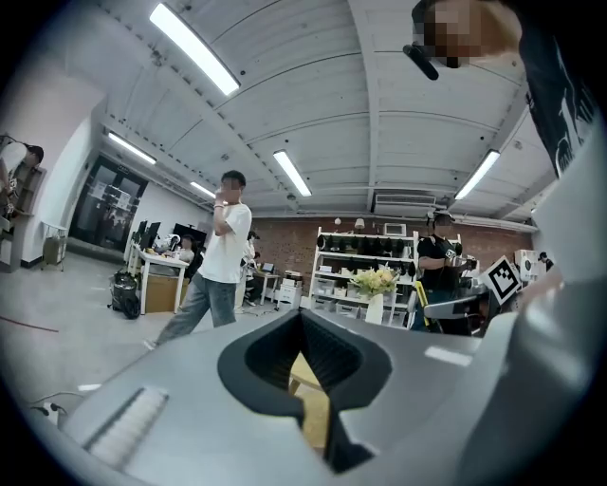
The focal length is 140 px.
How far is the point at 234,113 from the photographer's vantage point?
5.203ft

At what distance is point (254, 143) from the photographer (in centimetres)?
219.9

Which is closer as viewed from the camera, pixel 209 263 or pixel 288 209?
pixel 209 263

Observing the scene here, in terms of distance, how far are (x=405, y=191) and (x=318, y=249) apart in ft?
7.545

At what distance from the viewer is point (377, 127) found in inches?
54.48

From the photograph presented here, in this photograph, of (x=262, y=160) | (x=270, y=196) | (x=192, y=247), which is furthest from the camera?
(x=270, y=196)

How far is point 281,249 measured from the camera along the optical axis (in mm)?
4219

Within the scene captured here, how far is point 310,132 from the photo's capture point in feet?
6.108

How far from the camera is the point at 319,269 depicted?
3350 millimetres

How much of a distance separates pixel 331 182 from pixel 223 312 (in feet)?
10.062

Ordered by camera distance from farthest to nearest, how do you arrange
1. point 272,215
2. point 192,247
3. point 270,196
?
point 272,215
point 270,196
point 192,247

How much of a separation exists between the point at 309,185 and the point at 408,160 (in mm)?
2116

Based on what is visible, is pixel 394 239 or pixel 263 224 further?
pixel 263 224

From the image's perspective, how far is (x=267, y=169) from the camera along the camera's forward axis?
288.0 cm

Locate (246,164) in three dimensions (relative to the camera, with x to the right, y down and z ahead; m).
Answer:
(-1.148, -1.642, 2.803)

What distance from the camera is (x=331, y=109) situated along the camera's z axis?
4.727ft

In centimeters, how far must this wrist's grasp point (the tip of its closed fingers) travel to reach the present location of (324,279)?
280.6

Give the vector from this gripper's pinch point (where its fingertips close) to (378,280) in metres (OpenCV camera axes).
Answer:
(0.350, 0.128, 0.468)

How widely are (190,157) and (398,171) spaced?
4417mm

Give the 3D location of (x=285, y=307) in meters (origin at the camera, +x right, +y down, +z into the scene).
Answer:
(-0.280, 1.447, 2.905)

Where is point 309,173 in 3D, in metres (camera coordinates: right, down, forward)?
(0.225, -1.405, 2.837)

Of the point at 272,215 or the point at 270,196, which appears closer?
the point at 270,196

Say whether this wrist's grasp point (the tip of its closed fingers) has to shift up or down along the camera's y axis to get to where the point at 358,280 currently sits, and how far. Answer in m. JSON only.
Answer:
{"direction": "down", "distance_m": 0.144}

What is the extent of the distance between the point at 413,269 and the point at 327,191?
2.564m

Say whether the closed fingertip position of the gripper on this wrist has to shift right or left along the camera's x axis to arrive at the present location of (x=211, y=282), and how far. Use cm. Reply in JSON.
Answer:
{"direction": "left", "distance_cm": 67.4}

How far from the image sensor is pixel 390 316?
214.6cm

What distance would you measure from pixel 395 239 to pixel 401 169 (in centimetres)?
135.4
